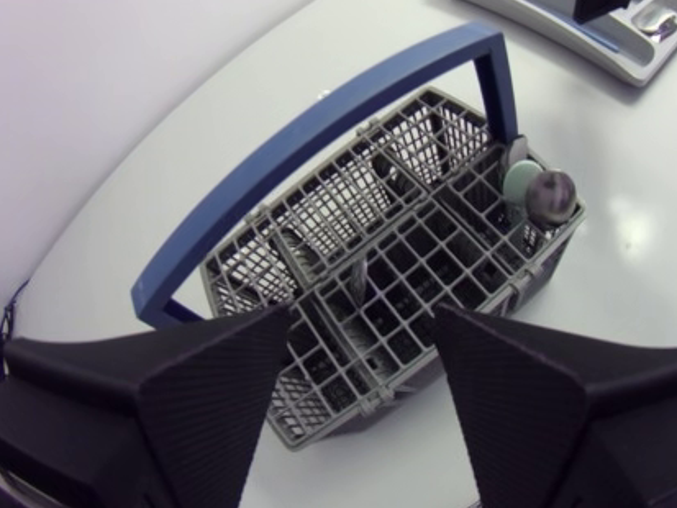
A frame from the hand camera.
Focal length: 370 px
(1) Give an estimate of the distance between pixel 597,179 and pixel 328,177. I need it in centimetres. Roughly is fine. Spell it out.
Solution: twenty-six centimetres
(2) Tell me how far into the scene pixel 425,63 sits, measured from the camera. I need it in centimetres. Roughly is fine. Spell it out.
Solution: thirteen centimetres
(3) Compare the depth of pixel 102,110 and pixel 230,263. Which is farther?
Solution: pixel 102,110
(4) Distance from pixel 102,110 to pixel 423,105, in centimetres? Roughly is fine. Spell it out.
Solution: fifty-eight centimetres
(5) Please compare pixel 328,177 and pixel 276,338 and say which is nearer to the camera.
Solution: pixel 276,338
(6) From where the camera stands, is pixel 597,179 or pixel 423,105 closer?
Solution: pixel 423,105
